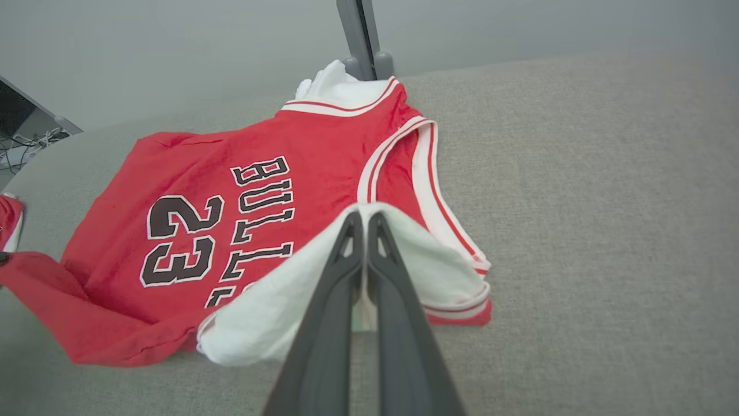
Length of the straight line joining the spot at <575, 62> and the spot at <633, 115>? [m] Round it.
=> Roughly 0.10 m
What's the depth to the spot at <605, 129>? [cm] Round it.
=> Roughly 24 cm
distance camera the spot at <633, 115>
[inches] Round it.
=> Roughly 10 in
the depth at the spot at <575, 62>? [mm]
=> Roughly 301 mm
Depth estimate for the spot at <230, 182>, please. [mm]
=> Roughly 290 mm
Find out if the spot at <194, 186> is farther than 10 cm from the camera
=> Yes
